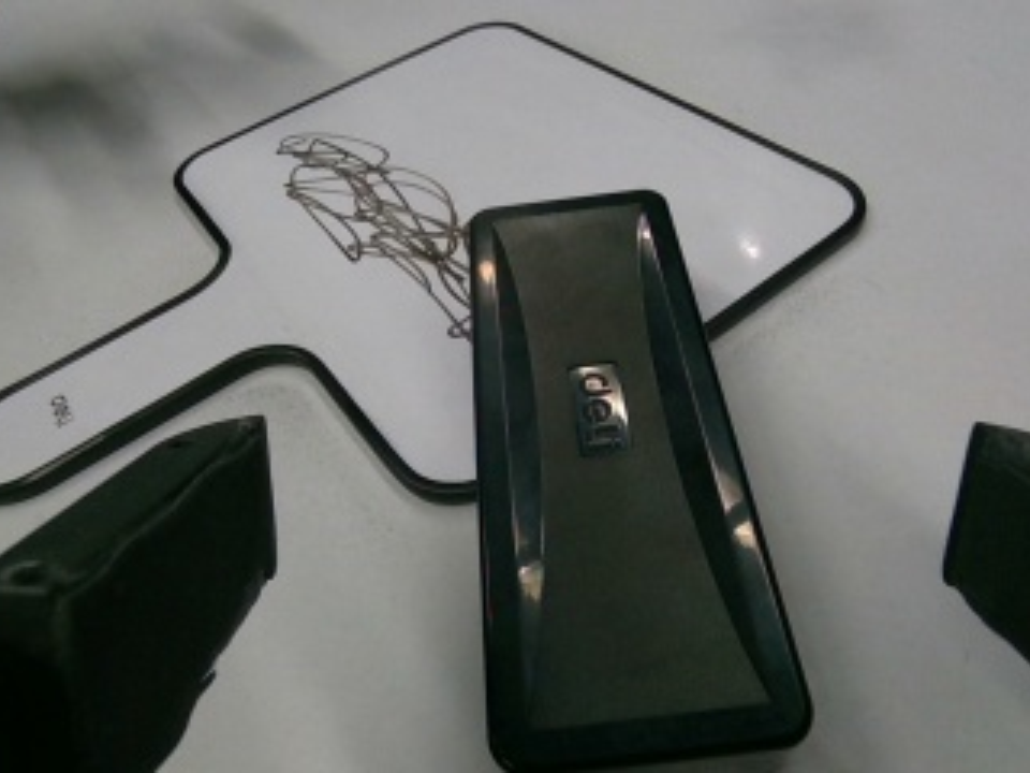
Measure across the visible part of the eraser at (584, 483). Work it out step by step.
Actual size ~ 4.7 cm
Edge pixels: (481, 495), (740, 466)
Apparent size = sqrt((740 - 481)**2 + (495 - 466)**2) = 261 px
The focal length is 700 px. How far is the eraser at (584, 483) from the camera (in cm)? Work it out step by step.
Distance = focal length * actual size / apparent size = 700 * 4.7 / 261 = 12.6 cm
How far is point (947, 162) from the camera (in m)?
0.219
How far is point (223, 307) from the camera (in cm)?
21.5
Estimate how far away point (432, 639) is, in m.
0.144
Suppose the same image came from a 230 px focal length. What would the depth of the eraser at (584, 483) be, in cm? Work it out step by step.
Distance = focal length * actual size / apparent size = 230 * 4.7 / 261 = 4.1 cm
